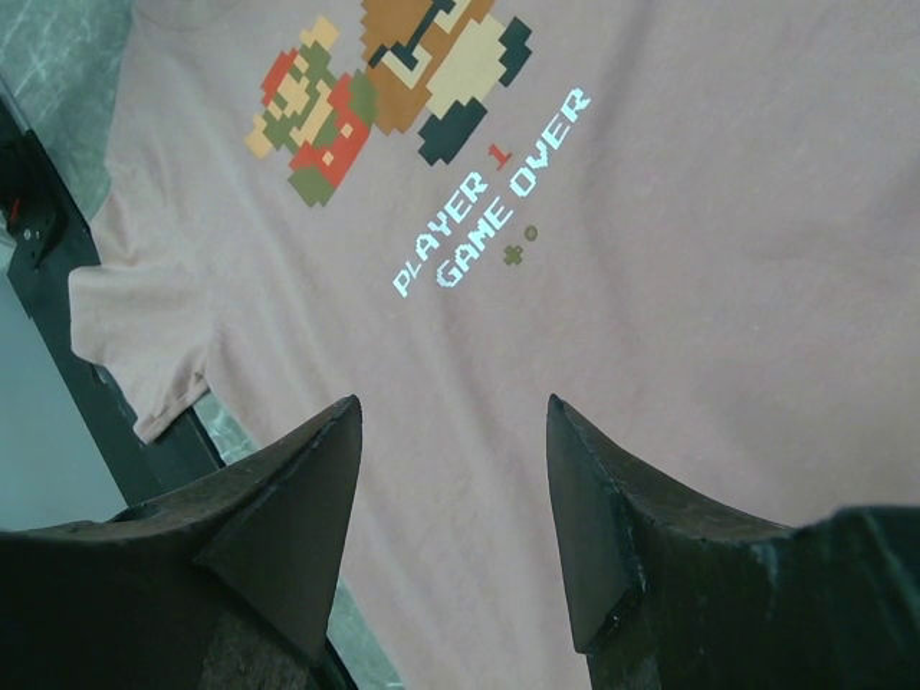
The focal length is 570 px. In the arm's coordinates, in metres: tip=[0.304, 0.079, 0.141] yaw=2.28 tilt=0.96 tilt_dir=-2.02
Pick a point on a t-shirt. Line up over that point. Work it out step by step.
T-shirt: pixel (452, 212)
Where the gripper would land: (602, 376)
Offset right in the image ≈ -0.080 m
Offset up in the image ≈ 0.083 m
Image right, in the arm's axes = (cos(yaw), sin(yaw)) = (cos(2.28), sin(2.28)) = (-0.651, 0.759)
Image up, in the arm's axes = (-sin(yaw), cos(yaw)) = (-0.759, -0.651)
Move = offset right × image right + offset up × image up = -0.080 × (-0.651, 0.759) + 0.083 × (-0.759, -0.651) = (-0.011, -0.115) m
New position = tip + move = (0.304, 0.079) + (-0.011, -0.115) = (0.293, -0.036) m
Distance to move = √((-0.011)² + (-0.115)²) = 0.116 m
Lined up to begin with (within 0.02 m)? 0.116 ≥ 0.02, so no
